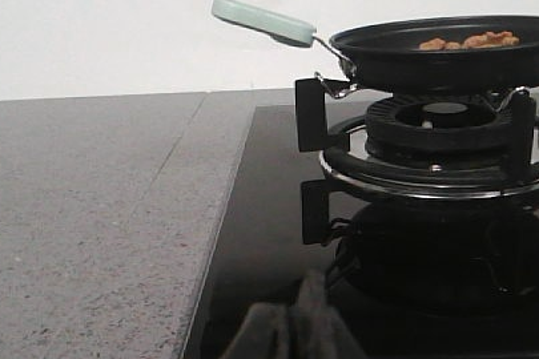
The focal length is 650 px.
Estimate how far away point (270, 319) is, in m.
0.106
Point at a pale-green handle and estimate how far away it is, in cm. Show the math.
Position in the image: (262, 21)
Endpoints: (212, 5), (319, 41)
Apparent span = sqrt((319 - 212)^2 + (41 - 5)^2) = 113 px
Actual span ≈ 6.8 cm
Depth = focal length * actual span / apparent span = 650 * 6.8 / 113 = 39.1 cm
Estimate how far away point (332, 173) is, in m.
0.431
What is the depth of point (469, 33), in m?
0.498
